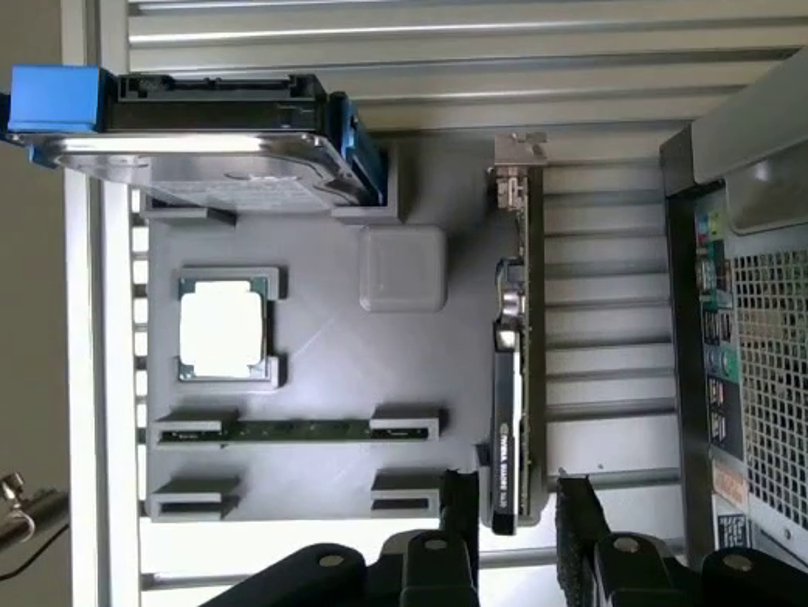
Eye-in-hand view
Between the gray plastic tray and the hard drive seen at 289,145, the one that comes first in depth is the hard drive.
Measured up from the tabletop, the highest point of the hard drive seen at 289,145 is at sixteen centimetres.
